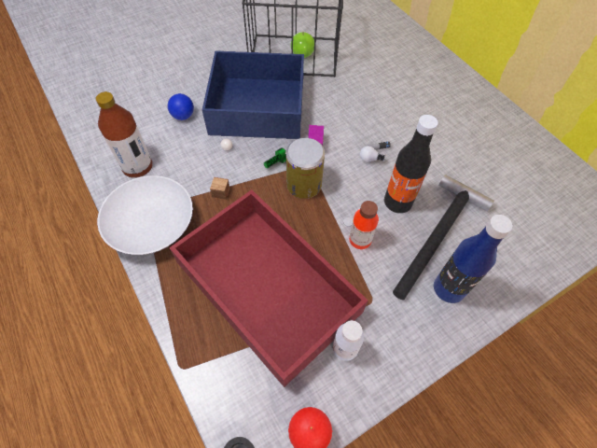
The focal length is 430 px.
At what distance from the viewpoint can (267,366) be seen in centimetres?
71.2

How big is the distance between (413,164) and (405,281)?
0.208 meters

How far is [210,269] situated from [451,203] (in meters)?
0.495

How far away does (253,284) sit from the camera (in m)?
0.799

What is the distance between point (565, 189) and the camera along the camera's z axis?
925 mm

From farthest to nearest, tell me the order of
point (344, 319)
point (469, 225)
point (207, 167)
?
point (207, 167) > point (469, 225) > point (344, 319)

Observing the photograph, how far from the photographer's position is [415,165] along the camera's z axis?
2.500ft

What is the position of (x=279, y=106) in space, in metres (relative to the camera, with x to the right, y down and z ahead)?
(-0.046, -0.279, 1.034)

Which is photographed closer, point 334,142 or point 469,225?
point 469,225

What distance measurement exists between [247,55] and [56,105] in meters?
0.469

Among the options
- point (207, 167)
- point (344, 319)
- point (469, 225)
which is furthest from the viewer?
point (207, 167)

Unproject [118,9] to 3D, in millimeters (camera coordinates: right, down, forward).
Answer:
(-507, -604, 1226)

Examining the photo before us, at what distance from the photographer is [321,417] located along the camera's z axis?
0.638m

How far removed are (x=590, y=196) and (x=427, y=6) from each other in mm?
635

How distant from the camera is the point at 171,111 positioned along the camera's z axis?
97.4 centimetres

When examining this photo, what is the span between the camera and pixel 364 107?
104.1 cm

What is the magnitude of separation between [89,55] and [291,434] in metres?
1.037

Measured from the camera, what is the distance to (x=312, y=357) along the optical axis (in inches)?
27.94

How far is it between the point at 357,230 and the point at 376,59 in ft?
1.854

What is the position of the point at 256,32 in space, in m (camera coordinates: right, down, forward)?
(-0.113, -0.512, 1.159)

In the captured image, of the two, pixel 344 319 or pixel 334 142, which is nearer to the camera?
pixel 344 319

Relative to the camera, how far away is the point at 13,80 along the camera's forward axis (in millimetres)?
1982
